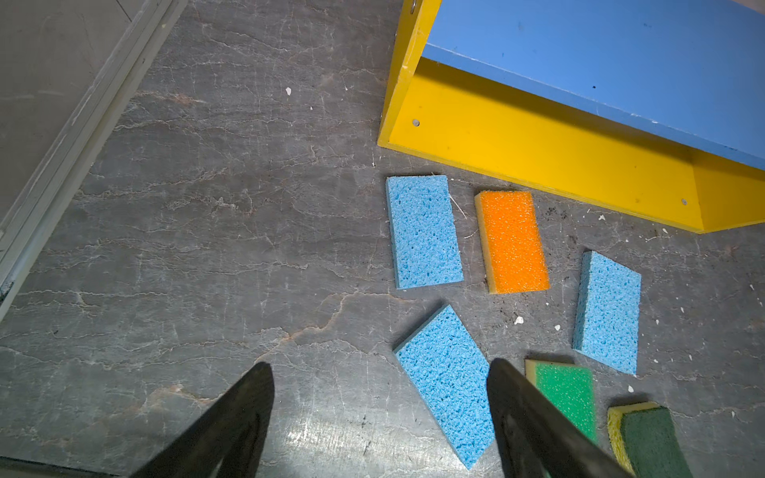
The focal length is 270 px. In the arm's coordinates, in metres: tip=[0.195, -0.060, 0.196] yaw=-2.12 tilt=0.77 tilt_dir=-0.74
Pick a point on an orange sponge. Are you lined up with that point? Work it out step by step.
Orange sponge: at (514, 254)
Going straight down, the gripper lands at: (343, 336)
Offset right in the picture ≈ 0.192 m
Offset up in the picture ≈ 0.082 m
Picture right, in the arm's axes = (cos(yaw), sin(yaw)) = (cos(-2.12), sin(-2.12)) = (-0.522, -0.853)
Picture up, in the arm's axes = (-sin(yaw), cos(yaw)) = (0.853, -0.522)
Move = offset right × picture right + offset up × picture up = 0.192 × (-0.522, -0.853) + 0.082 × (0.853, -0.522) = (-0.030, -0.207) m
Target = tip + move = (0.195, -0.060) + (-0.030, -0.207) = (0.165, -0.267) m
Length of the move = √((-0.030)² + (-0.207)²) = 0.209 m
Lined up (within 0.02 m)? 0.209 ≥ 0.02, so no
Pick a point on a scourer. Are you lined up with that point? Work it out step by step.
Scourer: at (561, 381)
Going straight down, the gripper lands at: (343, 336)
Offset right in the picture ≈ 0.233 m
Offset up in the picture ≈ -0.045 m
Picture right, in the arm's axes = (cos(yaw), sin(yaw)) = (cos(-2.12), sin(-2.12)) = (-0.522, -0.853)
Picture up, in the arm's axes = (-sin(yaw), cos(yaw)) = (0.853, -0.522)
Move = offset right × picture right + offset up × picture up = 0.233 × (-0.522, -0.853) + (-0.045) × (0.853, -0.522) = (-0.160, -0.175) m
Target = tip + move = (0.195, -0.060) + (-0.160, -0.175) = (0.035, -0.235) m
Length of the move = √((-0.160)² + (-0.175)²) = 0.237 m
Lined up (within 0.02 m)? 0.237 ≥ 0.02, so no
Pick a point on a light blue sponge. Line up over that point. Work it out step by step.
Light blue sponge: at (609, 284)
Going straight down, the gripper lands at: (343, 336)
Offset right in the picture ≈ 0.329 m
Offset up in the picture ≈ 0.052 m
Picture right, in the arm's axes = (cos(yaw), sin(yaw)) = (cos(-2.12), sin(-2.12)) = (-0.522, -0.853)
Picture up, in the arm's axes = (-sin(yaw), cos(yaw)) = (0.853, -0.522)
Move = offset right × picture right + offset up × picture up = 0.329 × (-0.522, -0.853) + 0.052 × (0.853, -0.522) = (-0.127, -0.308) m
Target = tip + move = (0.195, -0.060) + (-0.127, -0.308) = (0.068, -0.368) m
Length of the move = √((-0.127)² + (-0.308)²) = 0.333 m
Lined up before the move (within 0.02 m)? 0.333 ≥ 0.02, so no
